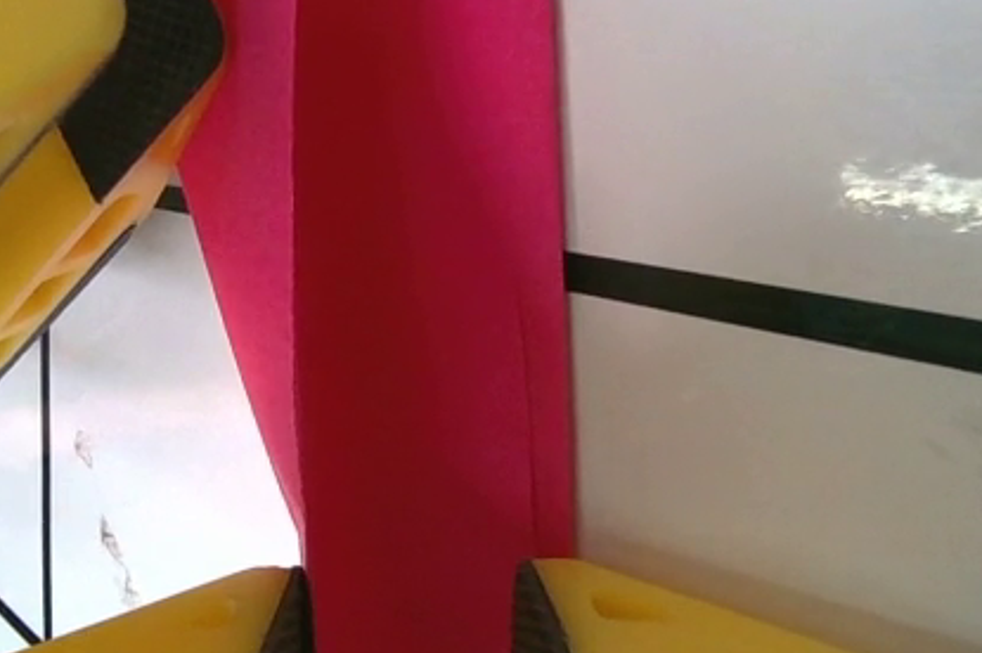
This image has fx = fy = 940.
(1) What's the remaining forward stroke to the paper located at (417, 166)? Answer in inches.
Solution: Approximately 1.1 inches.
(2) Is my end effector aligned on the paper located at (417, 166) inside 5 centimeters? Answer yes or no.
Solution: yes
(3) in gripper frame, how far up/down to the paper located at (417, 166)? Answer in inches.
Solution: Up by 1.5 inches.
